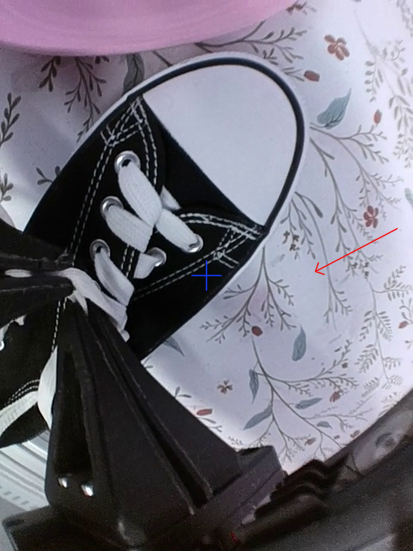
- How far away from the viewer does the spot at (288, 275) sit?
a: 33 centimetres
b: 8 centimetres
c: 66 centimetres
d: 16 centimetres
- d
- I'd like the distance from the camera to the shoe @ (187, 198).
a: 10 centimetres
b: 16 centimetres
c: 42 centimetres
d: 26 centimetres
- a
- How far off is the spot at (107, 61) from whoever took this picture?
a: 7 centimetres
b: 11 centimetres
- b
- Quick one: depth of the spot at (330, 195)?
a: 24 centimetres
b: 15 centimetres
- b
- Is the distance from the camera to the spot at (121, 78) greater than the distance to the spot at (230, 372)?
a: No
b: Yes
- a
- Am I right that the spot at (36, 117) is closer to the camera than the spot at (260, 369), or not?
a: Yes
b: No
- a
